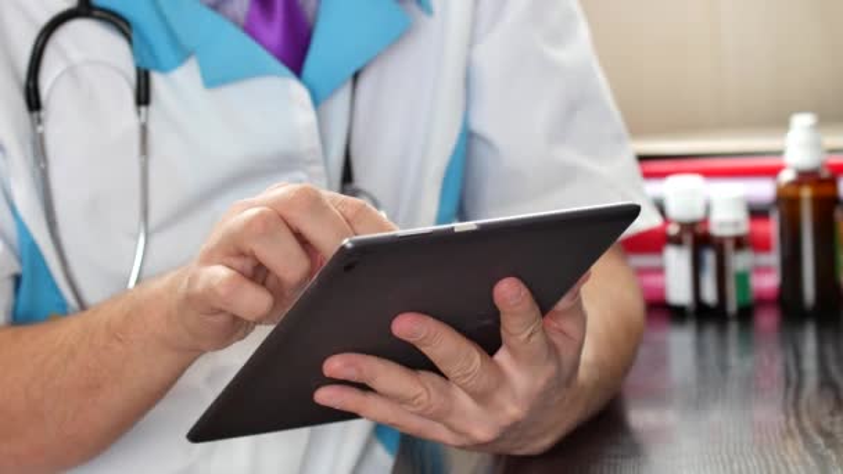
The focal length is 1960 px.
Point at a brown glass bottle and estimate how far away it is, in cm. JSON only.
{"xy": [692, 255], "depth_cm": 130.2}
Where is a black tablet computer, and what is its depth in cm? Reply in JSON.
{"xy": [395, 291], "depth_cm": 85.4}
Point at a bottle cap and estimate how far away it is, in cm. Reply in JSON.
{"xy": [804, 143], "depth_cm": 124.8}
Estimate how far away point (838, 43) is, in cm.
147.2
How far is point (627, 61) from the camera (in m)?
1.525
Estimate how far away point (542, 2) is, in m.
1.135
